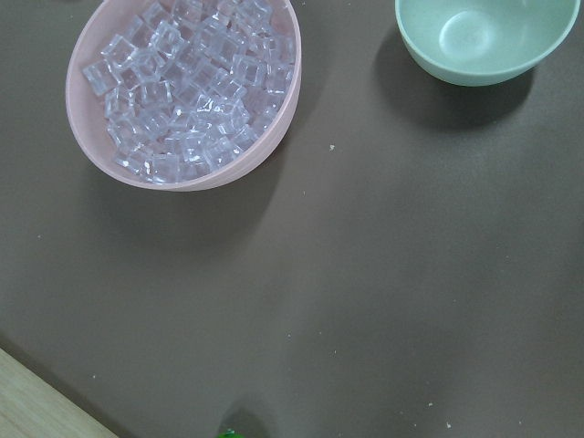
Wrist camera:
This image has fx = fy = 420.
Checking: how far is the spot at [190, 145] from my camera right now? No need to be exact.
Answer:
~35 centimetres
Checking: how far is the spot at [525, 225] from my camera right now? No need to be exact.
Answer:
~34 centimetres
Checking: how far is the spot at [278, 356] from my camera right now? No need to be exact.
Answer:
~36 centimetres
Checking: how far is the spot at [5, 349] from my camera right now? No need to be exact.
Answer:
~42 centimetres
